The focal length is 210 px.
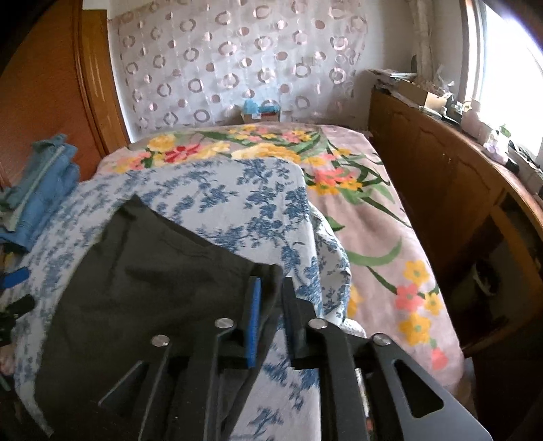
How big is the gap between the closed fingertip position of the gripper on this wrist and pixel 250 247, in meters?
0.068

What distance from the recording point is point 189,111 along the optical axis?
1606mm

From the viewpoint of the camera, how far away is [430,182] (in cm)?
99.9

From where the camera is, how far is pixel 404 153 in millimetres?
1201

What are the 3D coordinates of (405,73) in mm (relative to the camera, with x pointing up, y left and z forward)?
(1267, -1064, 1063)

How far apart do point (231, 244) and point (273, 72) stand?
1.793 metres

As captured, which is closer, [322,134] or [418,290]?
[418,290]

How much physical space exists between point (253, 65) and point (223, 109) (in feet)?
1.556

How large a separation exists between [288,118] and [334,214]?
140.0 cm

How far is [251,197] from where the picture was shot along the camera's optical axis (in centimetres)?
24.2

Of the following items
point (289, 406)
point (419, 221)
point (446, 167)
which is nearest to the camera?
point (289, 406)

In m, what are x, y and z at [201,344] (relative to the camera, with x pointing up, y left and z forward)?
(-0.037, 0.023, 0.064)

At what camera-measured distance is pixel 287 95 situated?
5.011ft

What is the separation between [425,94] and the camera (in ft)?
2.879

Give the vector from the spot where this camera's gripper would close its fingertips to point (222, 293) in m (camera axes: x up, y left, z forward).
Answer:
(-0.006, 0.035, 0.020)

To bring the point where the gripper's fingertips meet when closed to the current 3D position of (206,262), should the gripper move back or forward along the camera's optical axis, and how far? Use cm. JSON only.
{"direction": "forward", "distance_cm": 3.8}

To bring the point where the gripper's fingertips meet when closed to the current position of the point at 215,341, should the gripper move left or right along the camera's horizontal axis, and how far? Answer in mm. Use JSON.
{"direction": "left", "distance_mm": 19}

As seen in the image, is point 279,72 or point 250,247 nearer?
point 250,247

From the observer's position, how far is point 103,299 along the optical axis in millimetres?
139

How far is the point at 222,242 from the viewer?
19.7 centimetres

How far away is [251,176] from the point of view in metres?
0.272

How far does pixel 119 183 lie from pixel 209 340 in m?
0.358

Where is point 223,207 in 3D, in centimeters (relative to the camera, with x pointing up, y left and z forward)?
(3.1, 5.0, 23.3)

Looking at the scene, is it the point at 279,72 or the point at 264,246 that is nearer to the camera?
the point at 264,246

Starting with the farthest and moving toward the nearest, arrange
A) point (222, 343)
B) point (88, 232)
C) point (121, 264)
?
point (88, 232), point (121, 264), point (222, 343)

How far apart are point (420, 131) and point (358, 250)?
1092 mm

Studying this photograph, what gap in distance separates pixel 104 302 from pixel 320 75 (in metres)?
1.918
